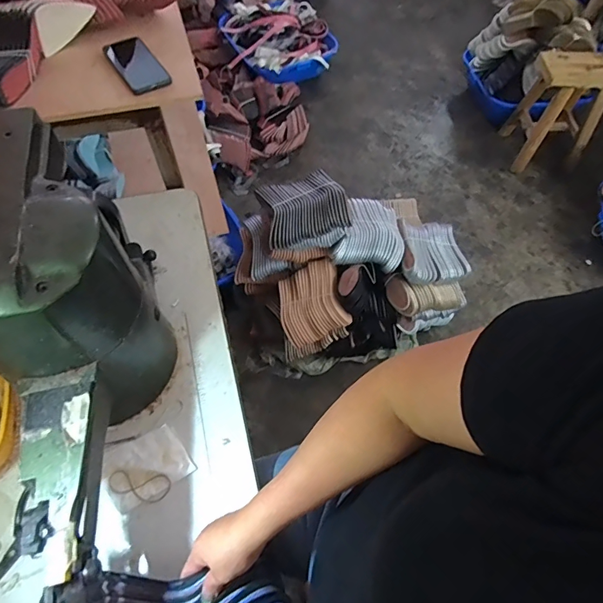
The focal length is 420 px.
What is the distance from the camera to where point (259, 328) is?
1.49 meters

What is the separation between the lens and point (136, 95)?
2.540 ft

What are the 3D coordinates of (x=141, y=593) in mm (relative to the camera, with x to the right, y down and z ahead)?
(-194, 353, 509)

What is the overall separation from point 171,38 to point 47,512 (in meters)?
0.89

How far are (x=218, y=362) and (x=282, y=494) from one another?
0.32m

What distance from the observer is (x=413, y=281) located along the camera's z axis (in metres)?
1.36

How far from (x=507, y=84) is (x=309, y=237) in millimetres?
1512

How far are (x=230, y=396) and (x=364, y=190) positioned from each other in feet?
4.67

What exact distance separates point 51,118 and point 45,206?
0.40 metres

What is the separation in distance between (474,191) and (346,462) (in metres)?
1.86

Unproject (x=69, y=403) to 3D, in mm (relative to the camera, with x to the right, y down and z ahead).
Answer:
(-270, 119, 490)

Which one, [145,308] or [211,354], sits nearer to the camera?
[145,308]

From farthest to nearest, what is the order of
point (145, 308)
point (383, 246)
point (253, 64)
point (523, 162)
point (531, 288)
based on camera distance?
point (253, 64), point (523, 162), point (531, 288), point (383, 246), point (145, 308)

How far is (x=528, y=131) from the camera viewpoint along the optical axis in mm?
1988

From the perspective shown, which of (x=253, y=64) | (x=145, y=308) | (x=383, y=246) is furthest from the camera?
(x=253, y=64)

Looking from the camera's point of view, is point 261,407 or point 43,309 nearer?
point 43,309

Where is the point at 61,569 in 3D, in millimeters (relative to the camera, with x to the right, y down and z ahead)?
(-233, 260, 408)

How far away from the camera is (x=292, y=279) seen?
4.531 ft

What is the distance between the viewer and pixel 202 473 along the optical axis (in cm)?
62.7

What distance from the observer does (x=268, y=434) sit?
1379 mm

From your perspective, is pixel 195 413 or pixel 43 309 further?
pixel 195 413

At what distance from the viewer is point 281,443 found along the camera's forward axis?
1.38 meters

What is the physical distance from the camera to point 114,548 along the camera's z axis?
1.879 feet
